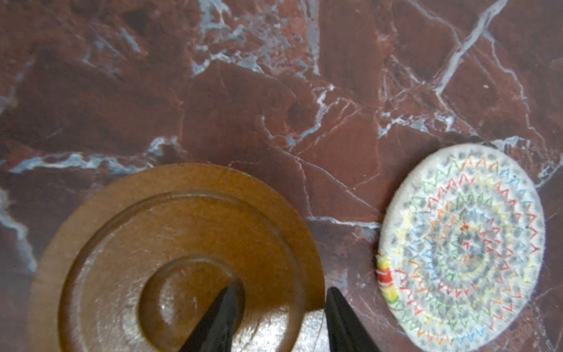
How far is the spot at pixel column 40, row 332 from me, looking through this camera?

The camera is 75 mm from the spot at pixel column 40, row 332.

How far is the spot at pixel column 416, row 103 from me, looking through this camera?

The camera is 114 mm from the spot at pixel column 416, row 103.

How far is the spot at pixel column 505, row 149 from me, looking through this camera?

The camera is 129 mm from the spot at pixel column 505, row 149.

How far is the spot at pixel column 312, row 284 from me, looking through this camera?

The camera is 94 mm from the spot at pixel column 312, row 284.

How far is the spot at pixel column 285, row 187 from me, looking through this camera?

The camera is 103 mm from the spot at pixel column 285, row 187.

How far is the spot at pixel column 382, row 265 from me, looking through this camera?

The camera is 111 mm from the spot at pixel column 382, row 265.

